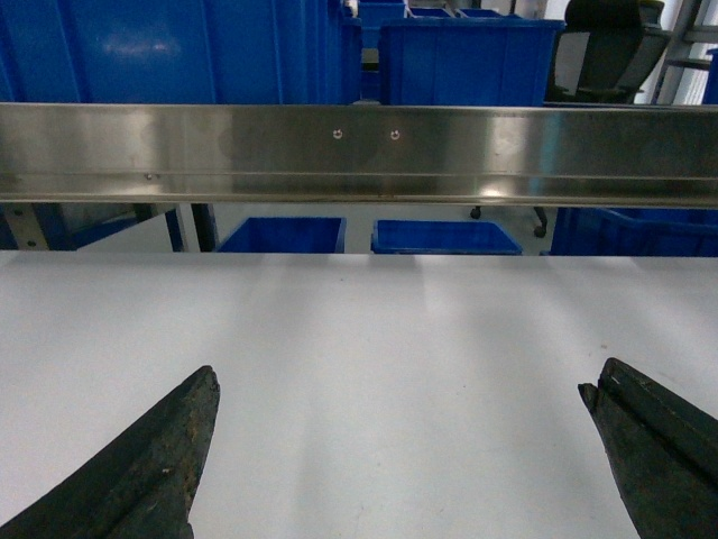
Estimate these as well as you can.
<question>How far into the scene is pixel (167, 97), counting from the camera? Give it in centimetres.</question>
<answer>Roughly 44.2 centimetres from the viewpoint.</answer>
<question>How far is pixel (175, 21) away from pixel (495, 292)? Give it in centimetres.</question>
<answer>~41.2 centimetres</answer>
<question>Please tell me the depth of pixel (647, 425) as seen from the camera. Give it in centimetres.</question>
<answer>It's about 8.4 centimetres away.</answer>
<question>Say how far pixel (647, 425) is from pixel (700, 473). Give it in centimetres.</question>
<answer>Roughly 1.2 centimetres.</answer>
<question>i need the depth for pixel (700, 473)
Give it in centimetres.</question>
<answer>Its depth is about 7.3 centimetres.</answer>
